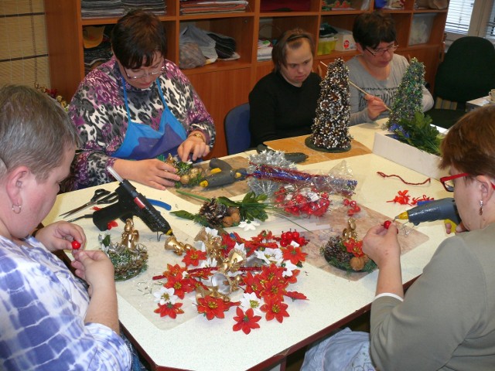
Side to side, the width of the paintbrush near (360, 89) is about 0.01 meters.
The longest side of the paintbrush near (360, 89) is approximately 0.32 meters.
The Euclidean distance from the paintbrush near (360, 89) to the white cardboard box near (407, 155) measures 0.46 meters.
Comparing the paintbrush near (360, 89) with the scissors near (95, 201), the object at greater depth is the paintbrush.
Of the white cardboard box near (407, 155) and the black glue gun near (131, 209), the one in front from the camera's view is the black glue gun.
